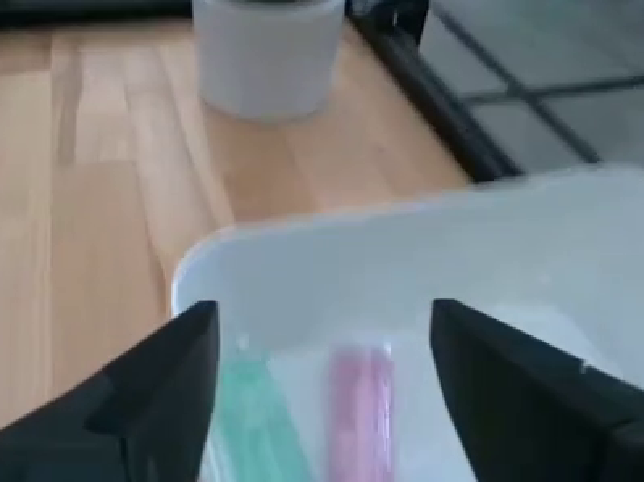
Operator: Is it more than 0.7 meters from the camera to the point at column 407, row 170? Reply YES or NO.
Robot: NO
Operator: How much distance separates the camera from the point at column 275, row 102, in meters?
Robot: Roughly 0.329 meters from the viewpoint.
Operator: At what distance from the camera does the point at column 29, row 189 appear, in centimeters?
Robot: Estimated at 27.8 centimeters.
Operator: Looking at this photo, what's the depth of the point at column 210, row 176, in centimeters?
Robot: The depth is 30.2 centimeters.
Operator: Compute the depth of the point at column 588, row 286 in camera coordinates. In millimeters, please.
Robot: 224 millimeters.
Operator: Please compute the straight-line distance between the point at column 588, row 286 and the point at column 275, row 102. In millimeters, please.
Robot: About 205 millimeters.
